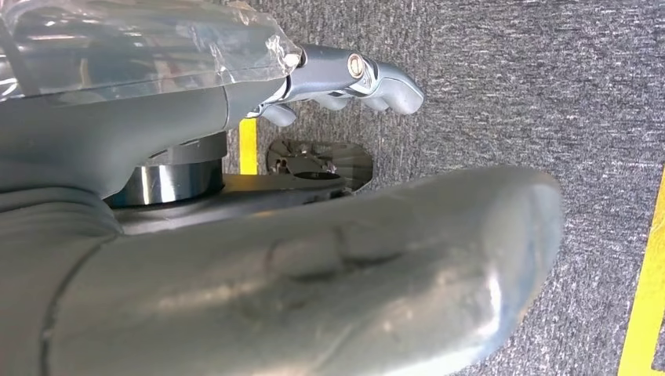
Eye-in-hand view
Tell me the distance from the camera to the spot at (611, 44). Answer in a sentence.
Seen from the camera, the spot at (611, 44) lies at a depth of 37.8 cm.

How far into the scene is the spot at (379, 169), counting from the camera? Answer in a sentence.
In camera coordinates, the spot at (379, 169) has a depth of 50.0 cm.

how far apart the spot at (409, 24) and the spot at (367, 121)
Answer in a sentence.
The distance separating the spot at (409, 24) and the spot at (367, 121) is roughly 13.6 cm.

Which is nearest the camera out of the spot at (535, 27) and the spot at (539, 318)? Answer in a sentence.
From the camera's viewpoint, the closer of the spot at (535, 27) and the spot at (539, 318) is the spot at (535, 27).

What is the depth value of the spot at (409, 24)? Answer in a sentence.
The camera's distance to the spot at (409, 24) comes out to 44.1 cm.

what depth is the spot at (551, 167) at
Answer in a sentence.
Seen from the camera, the spot at (551, 167) lies at a depth of 42.5 cm.

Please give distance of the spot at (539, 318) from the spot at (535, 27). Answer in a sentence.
The estimated distance from the spot at (535, 27) to the spot at (539, 318) is 38.3 cm.

